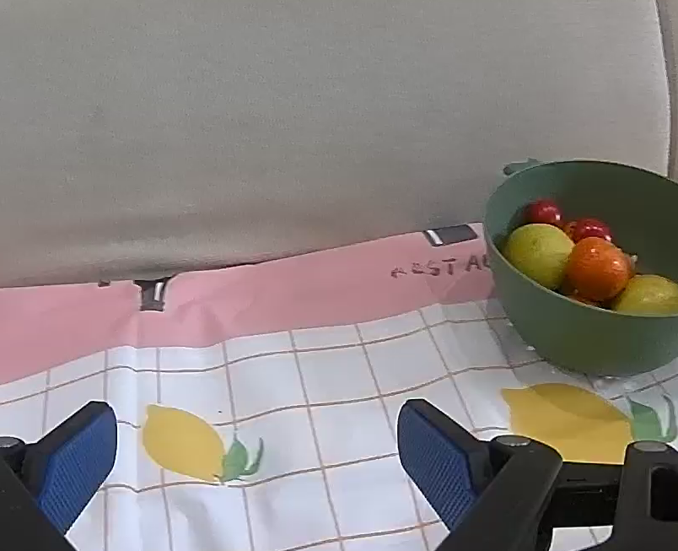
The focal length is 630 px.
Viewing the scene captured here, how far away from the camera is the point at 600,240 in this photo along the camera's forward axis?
38.0cm

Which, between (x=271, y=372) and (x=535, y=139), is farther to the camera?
(x=535, y=139)

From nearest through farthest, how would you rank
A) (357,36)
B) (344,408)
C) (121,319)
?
(344,408)
(121,319)
(357,36)

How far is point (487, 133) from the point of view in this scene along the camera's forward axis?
20.82 inches

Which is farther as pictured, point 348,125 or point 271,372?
point 348,125

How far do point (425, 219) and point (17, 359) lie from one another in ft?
1.154

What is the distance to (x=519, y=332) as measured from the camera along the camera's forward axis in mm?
397

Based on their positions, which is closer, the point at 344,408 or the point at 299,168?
the point at 344,408

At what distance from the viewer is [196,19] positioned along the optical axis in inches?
18.43

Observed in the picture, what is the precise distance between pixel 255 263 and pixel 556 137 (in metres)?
0.292

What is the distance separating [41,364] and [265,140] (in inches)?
9.70

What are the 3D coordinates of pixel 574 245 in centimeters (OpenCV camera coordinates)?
(16.4, -2.0, 41.6)

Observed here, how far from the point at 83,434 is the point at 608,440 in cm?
31.7

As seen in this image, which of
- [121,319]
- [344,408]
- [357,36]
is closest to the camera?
[344,408]

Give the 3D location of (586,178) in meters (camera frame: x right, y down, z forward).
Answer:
(0.193, -0.074, 0.460)

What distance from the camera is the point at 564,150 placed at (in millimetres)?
546

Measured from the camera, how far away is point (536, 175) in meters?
0.456

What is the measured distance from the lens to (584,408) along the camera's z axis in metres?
0.362

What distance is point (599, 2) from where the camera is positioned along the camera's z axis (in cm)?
51.7

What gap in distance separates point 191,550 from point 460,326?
23.2cm

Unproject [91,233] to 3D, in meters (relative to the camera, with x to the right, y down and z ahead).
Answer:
(-0.207, -0.035, 0.501)

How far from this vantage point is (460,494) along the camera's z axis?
111 mm

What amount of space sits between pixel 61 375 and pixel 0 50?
0.282 metres
